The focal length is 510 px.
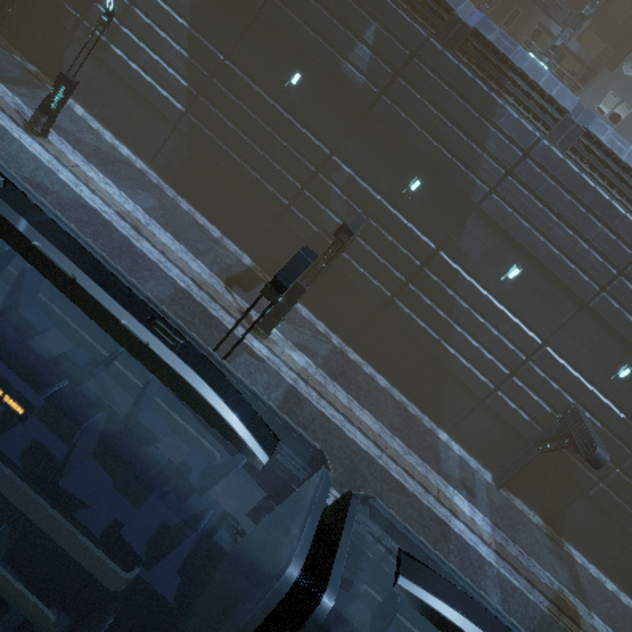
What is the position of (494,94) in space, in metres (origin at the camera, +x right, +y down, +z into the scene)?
(6.99, -8.68, 18.45)

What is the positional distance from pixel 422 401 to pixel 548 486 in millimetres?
6650

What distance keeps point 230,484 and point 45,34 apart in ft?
70.3

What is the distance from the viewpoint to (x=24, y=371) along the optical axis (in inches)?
280

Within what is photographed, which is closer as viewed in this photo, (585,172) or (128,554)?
(128,554)

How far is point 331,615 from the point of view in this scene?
24.3 ft

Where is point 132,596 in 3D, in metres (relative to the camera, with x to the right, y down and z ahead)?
(-2.51, 3.85, 7.99)

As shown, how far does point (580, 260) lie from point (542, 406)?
256 inches

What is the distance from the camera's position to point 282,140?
20981mm

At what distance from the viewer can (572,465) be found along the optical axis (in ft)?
72.5

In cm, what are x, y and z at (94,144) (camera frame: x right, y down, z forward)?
(-898, -714, 2101)

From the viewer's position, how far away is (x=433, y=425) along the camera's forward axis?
22938 mm

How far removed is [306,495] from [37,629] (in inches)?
130

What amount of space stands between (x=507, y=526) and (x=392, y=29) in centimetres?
2002

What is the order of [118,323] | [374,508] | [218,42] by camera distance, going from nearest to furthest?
1. [118,323]
2. [374,508]
3. [218,42]

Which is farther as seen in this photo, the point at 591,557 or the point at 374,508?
the point at 591,557

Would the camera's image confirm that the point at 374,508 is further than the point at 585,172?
No

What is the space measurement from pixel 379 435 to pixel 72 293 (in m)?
15.0

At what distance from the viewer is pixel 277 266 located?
22889 millimetres

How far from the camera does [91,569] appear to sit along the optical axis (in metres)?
5.73

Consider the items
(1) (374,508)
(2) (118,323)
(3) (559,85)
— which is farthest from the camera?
(3) (559,85)

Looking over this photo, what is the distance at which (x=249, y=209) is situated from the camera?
22.4 m

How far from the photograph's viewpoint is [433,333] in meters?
21.9
